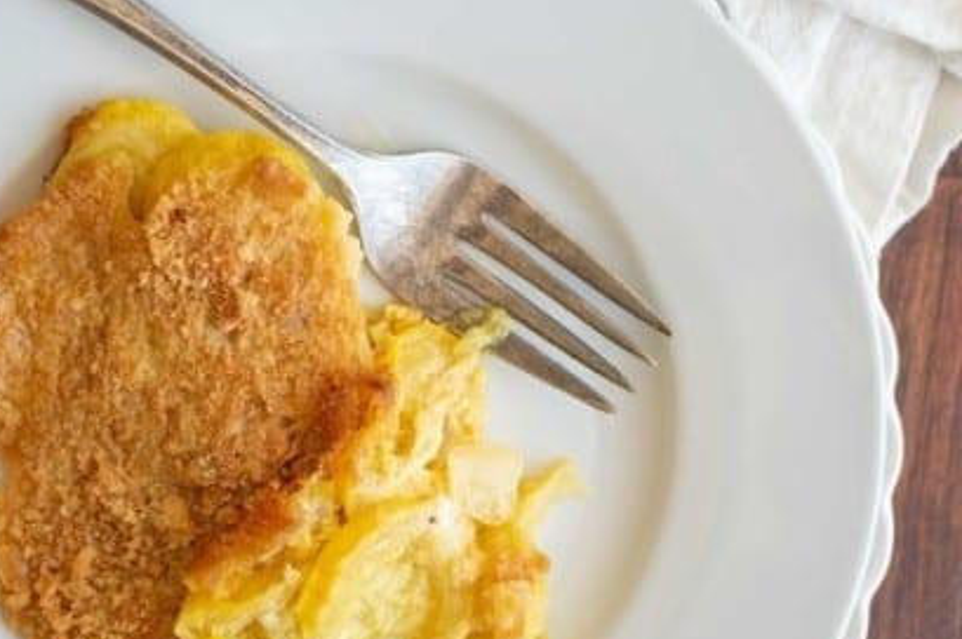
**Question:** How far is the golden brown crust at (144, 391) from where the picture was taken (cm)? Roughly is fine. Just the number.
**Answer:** 51

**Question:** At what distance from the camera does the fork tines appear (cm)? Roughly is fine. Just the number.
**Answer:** 52

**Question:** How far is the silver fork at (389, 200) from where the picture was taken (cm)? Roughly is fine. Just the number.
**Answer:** 52

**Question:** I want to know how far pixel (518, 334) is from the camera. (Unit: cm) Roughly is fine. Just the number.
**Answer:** 52

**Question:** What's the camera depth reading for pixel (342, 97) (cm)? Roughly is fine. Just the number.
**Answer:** 53

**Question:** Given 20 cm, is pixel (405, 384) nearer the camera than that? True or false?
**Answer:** False.

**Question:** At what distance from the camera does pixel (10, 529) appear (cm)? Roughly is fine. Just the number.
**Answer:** 52

